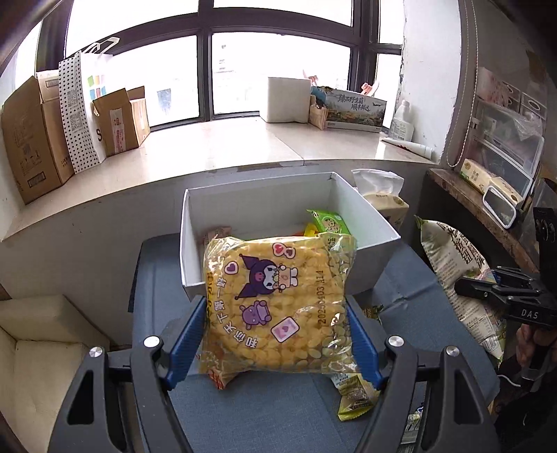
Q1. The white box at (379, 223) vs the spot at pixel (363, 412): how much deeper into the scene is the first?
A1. 4.7 in

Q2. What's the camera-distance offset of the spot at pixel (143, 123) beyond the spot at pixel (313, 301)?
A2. 18.9 in

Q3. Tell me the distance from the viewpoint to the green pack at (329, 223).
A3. 14.8 in

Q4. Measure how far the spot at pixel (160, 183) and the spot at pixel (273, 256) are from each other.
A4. 13.5 in

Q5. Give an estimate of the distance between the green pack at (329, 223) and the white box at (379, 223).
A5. 3.8 in

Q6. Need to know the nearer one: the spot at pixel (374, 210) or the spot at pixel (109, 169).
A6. the spot at pixel (374, 210)

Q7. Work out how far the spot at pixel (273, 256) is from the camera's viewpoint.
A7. 4.6 in

